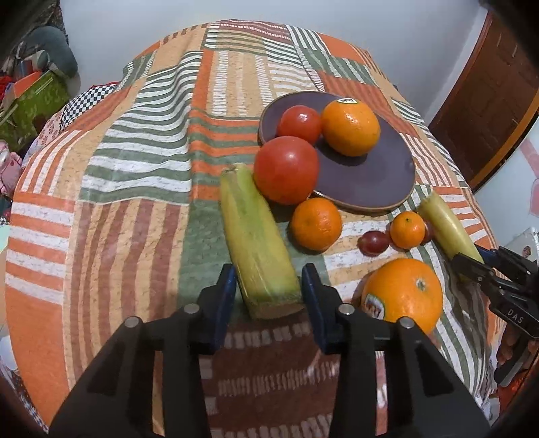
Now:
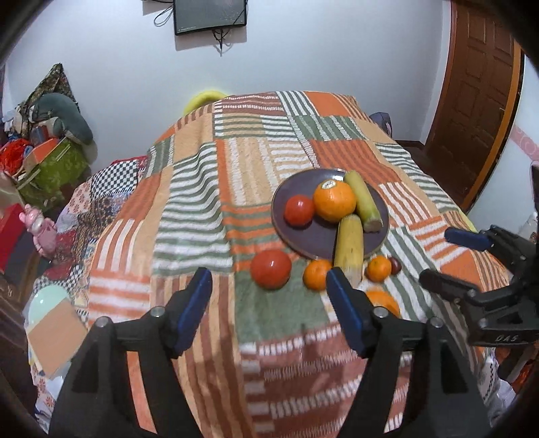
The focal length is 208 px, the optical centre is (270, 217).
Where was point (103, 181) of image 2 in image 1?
[75, 108]
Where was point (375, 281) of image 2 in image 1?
[401, 247]
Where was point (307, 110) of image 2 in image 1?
[318, 46]
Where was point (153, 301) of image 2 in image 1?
[74, 237]
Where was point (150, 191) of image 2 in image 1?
[112, 104]
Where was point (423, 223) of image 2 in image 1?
[446, 190]
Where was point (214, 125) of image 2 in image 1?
[205, 38]
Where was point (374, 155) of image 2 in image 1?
[390, 106]
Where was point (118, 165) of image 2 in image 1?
[93, 90]
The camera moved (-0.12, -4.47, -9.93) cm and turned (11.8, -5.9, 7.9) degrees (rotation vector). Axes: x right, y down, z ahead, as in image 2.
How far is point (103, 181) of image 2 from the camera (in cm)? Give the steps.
Same point in image 1: (75, 108)
Lens distortion: too large to triangulate
Depth by eye ≈ 59.6 cm
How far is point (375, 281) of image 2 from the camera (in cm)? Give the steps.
Same point in image 1: (401, 247)
Lens distortion: too large to triangulate
Depth by eye ≈ 23.5 cm
